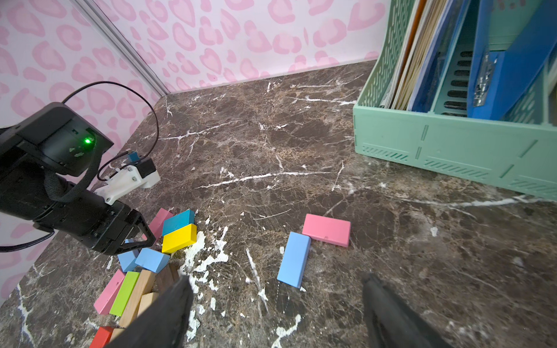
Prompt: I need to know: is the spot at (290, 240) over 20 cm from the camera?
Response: Yes.

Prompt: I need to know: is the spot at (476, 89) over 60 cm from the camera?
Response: No.

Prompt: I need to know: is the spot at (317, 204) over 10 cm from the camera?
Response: Yes.

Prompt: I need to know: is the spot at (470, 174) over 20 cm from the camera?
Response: Yes.

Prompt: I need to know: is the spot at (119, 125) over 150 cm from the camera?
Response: No.

